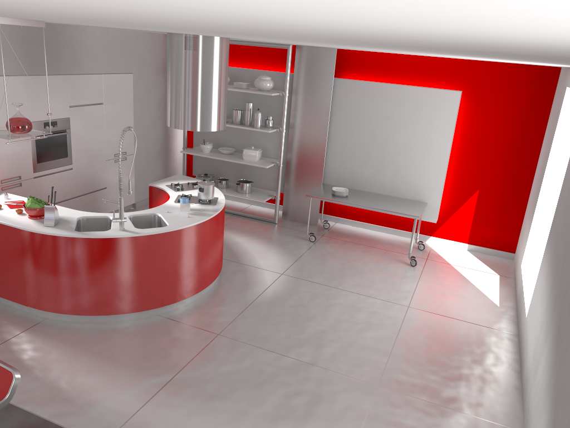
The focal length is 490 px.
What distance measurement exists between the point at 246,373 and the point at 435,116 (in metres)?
4.28

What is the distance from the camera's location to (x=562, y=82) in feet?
18.8

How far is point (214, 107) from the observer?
5167 mm

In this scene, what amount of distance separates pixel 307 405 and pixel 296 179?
13.9ft

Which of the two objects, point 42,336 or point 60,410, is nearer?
point 60,410

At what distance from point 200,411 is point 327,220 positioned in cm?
428

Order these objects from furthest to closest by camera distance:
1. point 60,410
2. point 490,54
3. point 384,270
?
point 384,270 > point 60,410 > point 490,54

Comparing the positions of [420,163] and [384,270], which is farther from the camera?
[420,163]

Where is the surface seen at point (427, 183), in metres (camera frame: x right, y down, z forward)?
(1.97, -0.43, 6.82)

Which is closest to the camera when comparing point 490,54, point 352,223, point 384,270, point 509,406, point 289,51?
point 490,54

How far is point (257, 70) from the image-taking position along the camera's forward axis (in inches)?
290

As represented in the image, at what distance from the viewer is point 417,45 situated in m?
1.84

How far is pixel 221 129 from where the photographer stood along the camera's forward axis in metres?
5.33

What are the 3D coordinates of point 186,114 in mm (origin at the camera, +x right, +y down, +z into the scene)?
(-1022, -1028, 5107)

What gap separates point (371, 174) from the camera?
710 cm

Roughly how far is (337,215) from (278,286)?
253 cm

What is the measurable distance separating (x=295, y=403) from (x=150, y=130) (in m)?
5.22

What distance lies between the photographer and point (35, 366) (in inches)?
155

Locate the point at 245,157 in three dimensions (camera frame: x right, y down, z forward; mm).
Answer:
(-582, -837, 7316)

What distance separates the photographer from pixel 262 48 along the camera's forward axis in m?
7.55

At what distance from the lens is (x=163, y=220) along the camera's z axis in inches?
190

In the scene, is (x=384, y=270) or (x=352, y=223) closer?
(x=384, y=270)

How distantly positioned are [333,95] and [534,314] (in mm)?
3996
